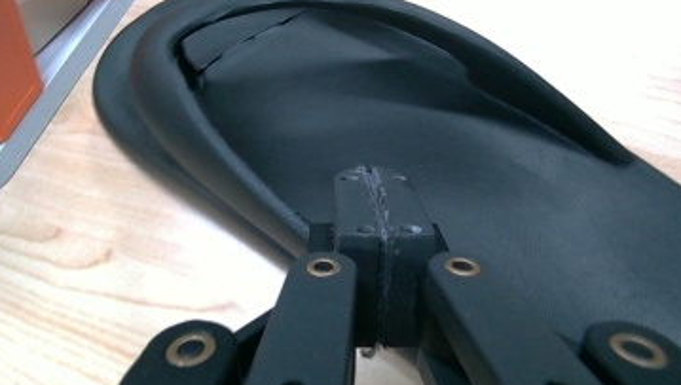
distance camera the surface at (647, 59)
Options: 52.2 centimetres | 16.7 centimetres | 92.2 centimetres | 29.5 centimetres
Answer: 16.7 centimetres
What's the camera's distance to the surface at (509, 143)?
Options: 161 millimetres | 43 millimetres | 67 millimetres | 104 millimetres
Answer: 161 millimetres
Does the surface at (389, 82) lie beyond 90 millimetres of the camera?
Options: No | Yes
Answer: Yes
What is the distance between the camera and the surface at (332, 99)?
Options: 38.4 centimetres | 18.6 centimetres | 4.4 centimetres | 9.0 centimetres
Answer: 18.6 centimetres
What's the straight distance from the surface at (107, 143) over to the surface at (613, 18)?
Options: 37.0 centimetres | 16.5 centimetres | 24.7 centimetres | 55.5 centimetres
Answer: 24.7 centimetres
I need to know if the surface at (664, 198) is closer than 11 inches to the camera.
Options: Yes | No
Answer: Yes
